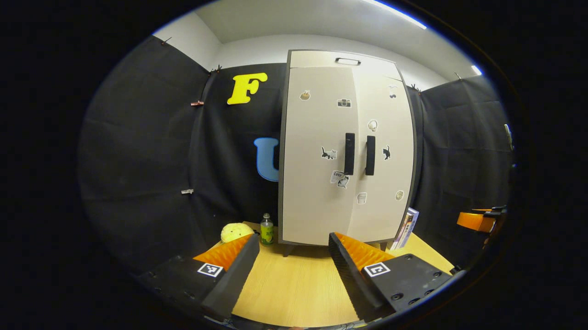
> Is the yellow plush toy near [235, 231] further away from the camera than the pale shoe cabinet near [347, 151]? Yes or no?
Yes
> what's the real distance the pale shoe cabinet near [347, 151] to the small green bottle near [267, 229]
approx 0.520 metres
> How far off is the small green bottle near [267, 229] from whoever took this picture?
I'd say 0.618 metres.
